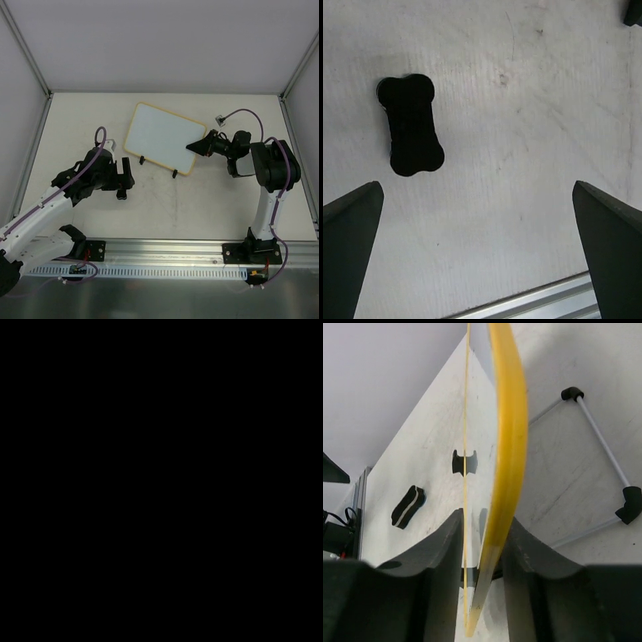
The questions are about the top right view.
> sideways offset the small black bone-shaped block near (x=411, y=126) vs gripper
Close to 2 inches to the left.
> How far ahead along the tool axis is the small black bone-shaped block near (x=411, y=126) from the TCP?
Estimated 3 inches.
